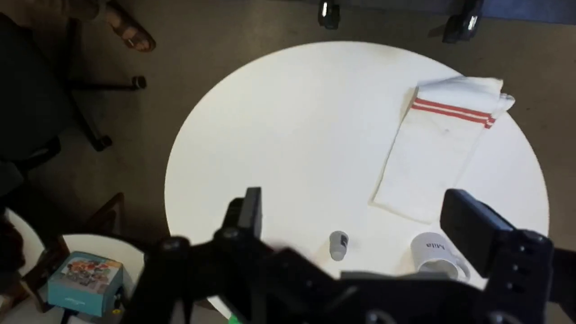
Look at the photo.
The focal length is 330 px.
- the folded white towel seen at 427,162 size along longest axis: 324 mm.
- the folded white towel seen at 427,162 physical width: 153 mm.
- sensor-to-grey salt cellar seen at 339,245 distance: 773 mm.
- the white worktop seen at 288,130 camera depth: 759 mm.
